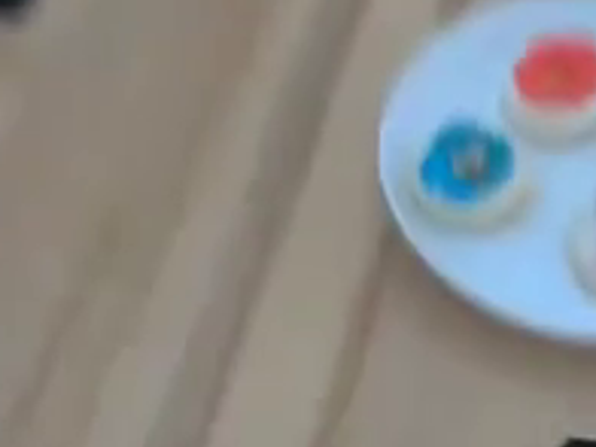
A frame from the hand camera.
Query: Is the gap between the camera and the spot at (x=536, y=244) smaller than 100 cm?
Result: Yes.
Query: which one closer to camera, the spot at (x=448, y=13) or the spot at (x=214, y=427)?
Result: The spot at (x=214, y=427).
Query: Where along the depth axis is the spot at (x=375, y=372), counting from the camera (centimeters)?
Result: 37.7 cm.
Query: Next, the distance between the spot at (x=536, y=244) and the spot at (x=86, y=180). In centimeters, please.
Result: 19.3 cm.
Query: Checking: how far is the spot at (x=579, y=104) from my camera right now (centimeters)?
Result: 41.1 cm.
Query: distance camera the spot at (x=34, y=384)
In centimeters, please.
Result: 39.8 cm.
